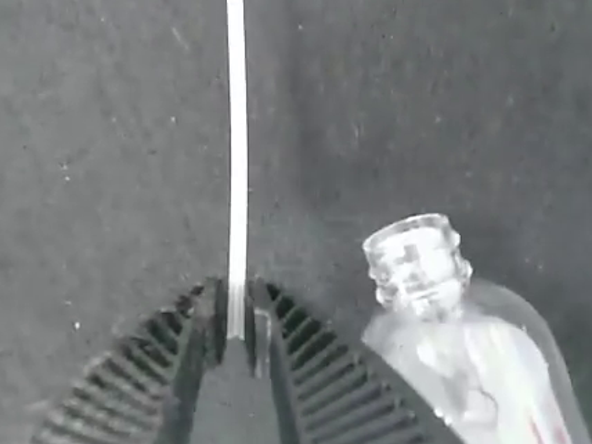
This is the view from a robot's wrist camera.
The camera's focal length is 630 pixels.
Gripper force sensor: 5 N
Prompt: Quick one: depth of the surface at 180,184? I need it in centimetres. A rough figure will do.
Response: The range from the camera to the surface at 180,184 is 15 cm.

Prompt: Depth comparison between the uncapped bottle at 477,358 and the surface at 461,215: which is farther?
Response: Of the two, the uncapped bottle at 477,358 and the surface at 461,215, the farther is the surface at 461,215.

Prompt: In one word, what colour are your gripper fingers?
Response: Black

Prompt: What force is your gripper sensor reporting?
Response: My gripper force sensor reads 5 N.

Prompt: I need the actual distance from the thin white dip tube at 235,90 to the uncapped bottle at 477,358, not the on-screen one. I need it in centimetres. A rough figure will do.
Response: In the real scene, the thin white dip tube at 235,90 and the uncapped bottle at 477,358 are separated by 8 cm, point to point.

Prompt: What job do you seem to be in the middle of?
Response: probably putting a tube into a bottle

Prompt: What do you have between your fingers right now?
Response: a thin white tube

Prompt: Could you estimate how far the thin white dip tube at 235,90 is from the camera? I need it in centimetres. A rough figure will do.
Response: From the lens, the thin white dip tube at 235,90 is about 14 cm away.

